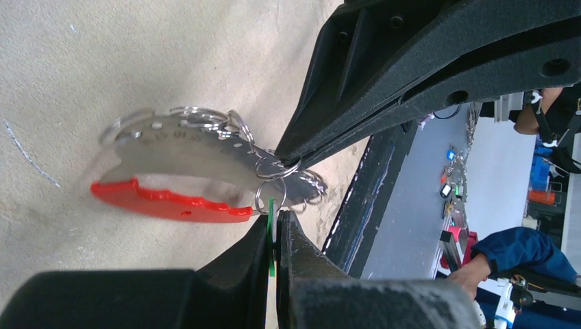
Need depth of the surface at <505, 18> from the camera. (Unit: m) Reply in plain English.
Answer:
Its depth is about 0.099 m.
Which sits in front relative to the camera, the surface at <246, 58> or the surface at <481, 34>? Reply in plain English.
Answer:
The surface at <481, 34> sits closer.
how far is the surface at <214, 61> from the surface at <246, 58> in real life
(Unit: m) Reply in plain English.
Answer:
Best guess: 0.031 m.
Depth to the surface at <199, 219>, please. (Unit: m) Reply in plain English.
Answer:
Its depth is about 0.201 m.
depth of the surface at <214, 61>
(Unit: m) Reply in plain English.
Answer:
0.205 m, roughly.
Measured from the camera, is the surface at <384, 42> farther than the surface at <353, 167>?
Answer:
no
